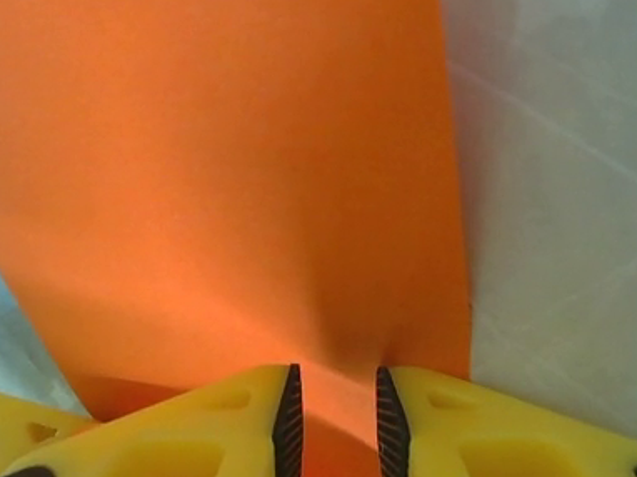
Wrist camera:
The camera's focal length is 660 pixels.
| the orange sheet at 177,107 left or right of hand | left |
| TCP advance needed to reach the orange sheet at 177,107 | 9 millimeters |
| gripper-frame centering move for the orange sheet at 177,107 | left by 21 millimeters / up by 41 millimeters |
